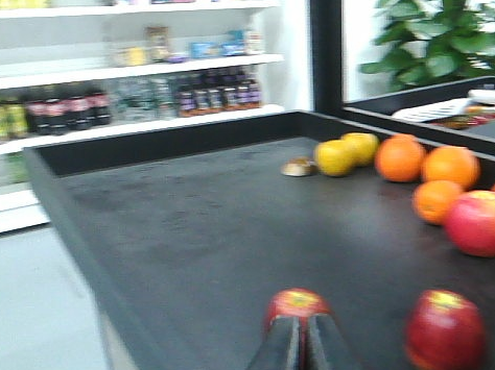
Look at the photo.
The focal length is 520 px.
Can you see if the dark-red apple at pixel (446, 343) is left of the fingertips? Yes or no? No
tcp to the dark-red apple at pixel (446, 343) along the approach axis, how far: 29.9 cm
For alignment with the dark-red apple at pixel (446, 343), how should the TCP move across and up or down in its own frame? 13.6 cm right and 19.9 cm down
